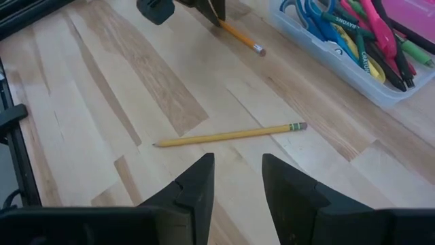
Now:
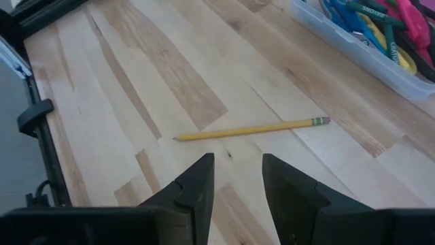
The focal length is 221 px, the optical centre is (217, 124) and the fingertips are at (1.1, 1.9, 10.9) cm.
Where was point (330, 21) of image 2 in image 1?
[306, 30]
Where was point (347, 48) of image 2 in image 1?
[323, 57]
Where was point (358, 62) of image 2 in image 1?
[333, 70]
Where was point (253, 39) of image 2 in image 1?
[233, 46]
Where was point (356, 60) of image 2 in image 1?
[331, 68]
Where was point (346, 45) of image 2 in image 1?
[322, 53]
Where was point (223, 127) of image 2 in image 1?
[204, 133]
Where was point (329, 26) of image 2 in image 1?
[306, 35]
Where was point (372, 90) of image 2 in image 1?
[346, 97]
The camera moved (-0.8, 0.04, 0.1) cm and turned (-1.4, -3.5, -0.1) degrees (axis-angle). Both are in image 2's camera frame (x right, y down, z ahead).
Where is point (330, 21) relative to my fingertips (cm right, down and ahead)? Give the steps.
In image 1: (306, 30)
Lens distortion: small
With the camera's turn undone = (306, 30) rotated by (1.4, 3.5, 0.1) degrees = (323, 21)
Disparity in x = 323 − 330 = -7 px, too small to triangulate
Depth ≈ 26.7 cm
Right of the camera ≈ 13.9 cm
Down from the camera ≈ -12.6 cm
From the fingertips = (right, down, depth) − fingertips = (13.9, -12.6, 26.7) − (1.1, 1.9, 10.9) = (12.8, -14.5, 15.8) cm
Would closing now pinch that exact spot? no
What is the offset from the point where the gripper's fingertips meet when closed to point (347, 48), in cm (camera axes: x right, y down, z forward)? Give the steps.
In image 1: (323, 57)
Lens distortion: small
With the camera's turn undone = (323, 57) rotated by (1.4, 3.5, 0.1) degrees = (341, 49)
Disparity in x = 341 − 347 = -6 px, too small to triangulate
Depth ≈ 26.9 cm
Right of the camera ≈ 16.1 cm
Down from the camera ≈ -9.3 cm
From the fingertips = (right, down, depth) − fingertips = (16.1, -9.3, 26.9) − (1.1, 1.9, 10.9) = (15.0, -11.2, 16.0) cm
Would closing now pinch that exact spot? no
